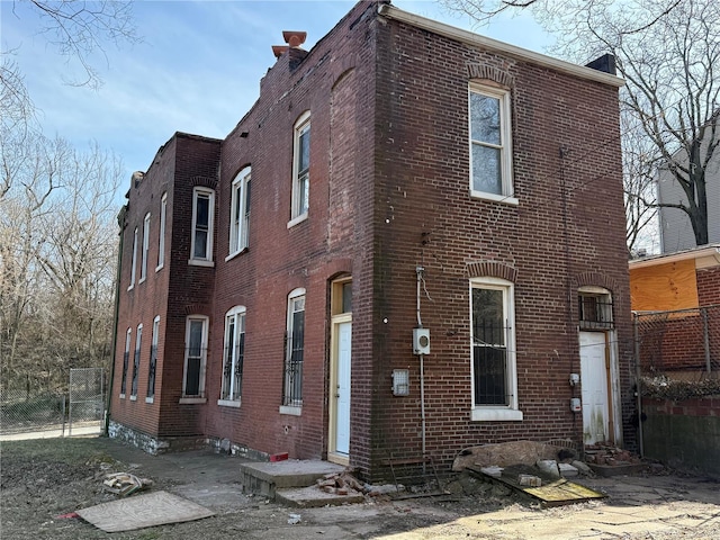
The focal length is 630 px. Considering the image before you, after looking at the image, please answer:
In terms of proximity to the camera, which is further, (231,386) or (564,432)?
(231,386)

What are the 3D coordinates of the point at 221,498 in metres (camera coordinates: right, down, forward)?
(-1.99, 3.28, 8.98)

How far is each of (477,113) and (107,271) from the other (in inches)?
1143

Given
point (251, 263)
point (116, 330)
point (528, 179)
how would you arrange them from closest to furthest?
point (528, 179) → point (251, 263) → point (116, 330)

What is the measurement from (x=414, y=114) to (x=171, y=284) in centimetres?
910

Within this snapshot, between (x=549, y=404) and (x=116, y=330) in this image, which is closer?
(x=549, y=404)

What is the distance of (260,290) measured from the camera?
13500mm

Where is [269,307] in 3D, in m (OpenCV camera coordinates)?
(-1.86, 0.77, 12.90)

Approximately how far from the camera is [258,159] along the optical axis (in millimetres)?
14633

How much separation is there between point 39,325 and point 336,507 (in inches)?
1117

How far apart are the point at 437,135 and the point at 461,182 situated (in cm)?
86

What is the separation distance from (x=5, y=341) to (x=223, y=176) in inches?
782

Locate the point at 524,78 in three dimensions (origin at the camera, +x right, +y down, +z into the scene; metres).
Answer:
(2.93, -3.41, 11.16)

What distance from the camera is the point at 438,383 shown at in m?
9.27

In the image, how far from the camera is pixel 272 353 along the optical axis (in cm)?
1241

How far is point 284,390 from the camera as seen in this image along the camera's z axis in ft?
38.6

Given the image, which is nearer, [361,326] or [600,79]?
[361,326]

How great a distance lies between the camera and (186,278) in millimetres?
16516

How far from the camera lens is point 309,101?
39.7 feet

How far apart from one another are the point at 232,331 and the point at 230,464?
357cm

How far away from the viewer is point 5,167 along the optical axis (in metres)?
18.1

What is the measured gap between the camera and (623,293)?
455 inches

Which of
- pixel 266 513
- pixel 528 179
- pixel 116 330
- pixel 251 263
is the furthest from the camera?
pixel 116 330
